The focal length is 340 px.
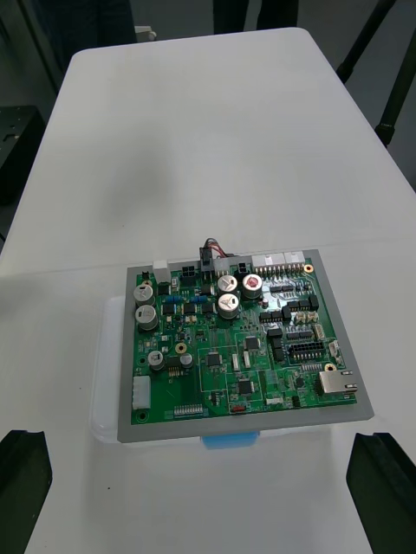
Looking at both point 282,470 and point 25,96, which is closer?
point 282,470

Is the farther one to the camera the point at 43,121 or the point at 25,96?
the point at 25,96

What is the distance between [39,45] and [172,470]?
251.5 cm

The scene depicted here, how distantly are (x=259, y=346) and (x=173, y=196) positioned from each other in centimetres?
40.4

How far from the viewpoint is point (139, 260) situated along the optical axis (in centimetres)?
53.0

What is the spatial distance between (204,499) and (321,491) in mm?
119

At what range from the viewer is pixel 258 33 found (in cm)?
102.7

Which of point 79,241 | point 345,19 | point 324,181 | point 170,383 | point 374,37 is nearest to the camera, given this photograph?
point 170,383

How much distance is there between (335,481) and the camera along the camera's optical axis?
0.343m

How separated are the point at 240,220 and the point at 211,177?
0.125 m

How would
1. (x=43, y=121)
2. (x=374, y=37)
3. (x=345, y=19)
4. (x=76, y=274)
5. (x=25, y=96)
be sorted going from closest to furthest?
(x=76, y=274), (x=43, y=121), (x=25, y=96), (x=374, y=37), (x=345, y=19)

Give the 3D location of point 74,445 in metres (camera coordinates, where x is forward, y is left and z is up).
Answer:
(0.377, 0.144, -0.187)

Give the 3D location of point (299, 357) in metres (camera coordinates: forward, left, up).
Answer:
(0.275, -0.078, -0.065)

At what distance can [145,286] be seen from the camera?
305 millimetres

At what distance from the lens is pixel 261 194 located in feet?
1.976

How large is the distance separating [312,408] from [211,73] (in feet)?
2.974

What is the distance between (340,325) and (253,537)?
0.728 feet

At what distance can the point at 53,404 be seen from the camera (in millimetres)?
405

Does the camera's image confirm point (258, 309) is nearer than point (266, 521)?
Yes

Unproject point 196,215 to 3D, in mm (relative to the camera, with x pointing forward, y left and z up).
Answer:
(582, 12, 107)

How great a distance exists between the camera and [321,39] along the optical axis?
2.734 meters

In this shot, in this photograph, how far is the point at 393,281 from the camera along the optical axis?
0.475m

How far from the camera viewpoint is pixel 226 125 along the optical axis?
74.0cm
